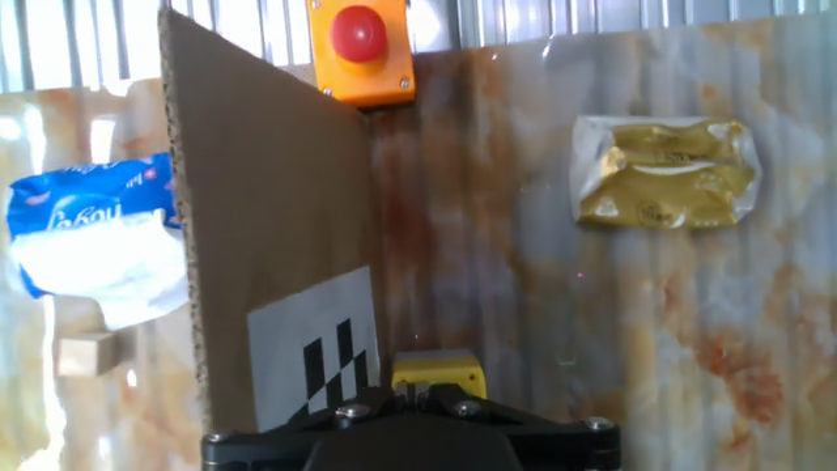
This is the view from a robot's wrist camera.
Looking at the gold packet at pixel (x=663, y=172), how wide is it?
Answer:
8.9 cm
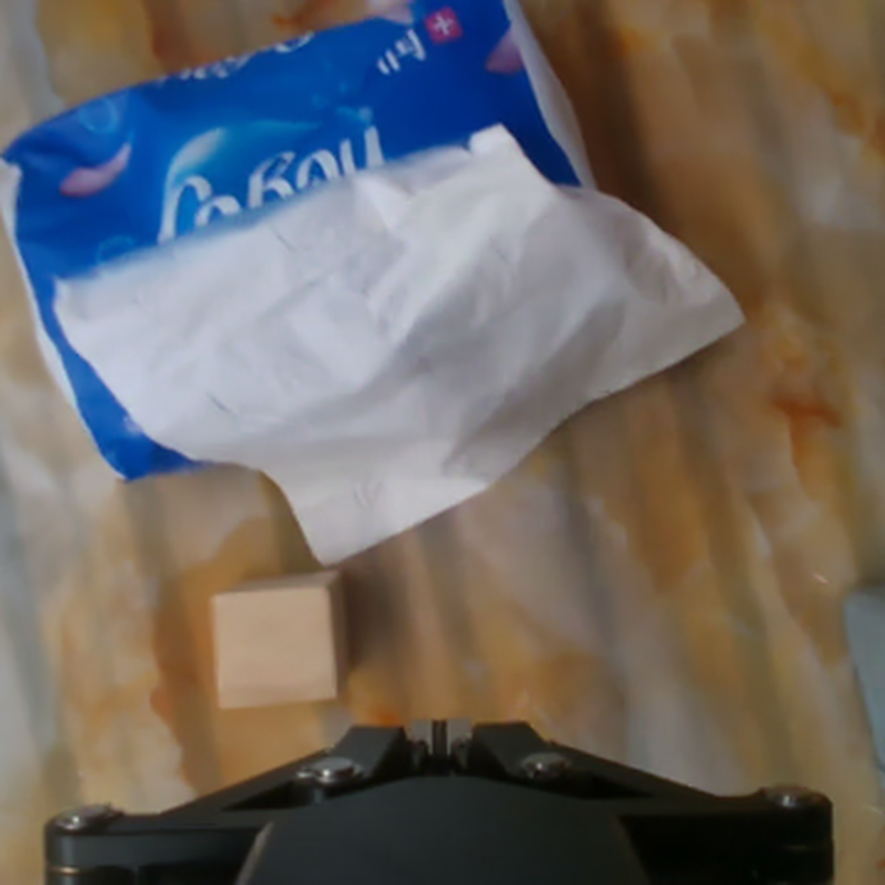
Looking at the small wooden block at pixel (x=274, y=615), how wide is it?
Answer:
3.3 cm
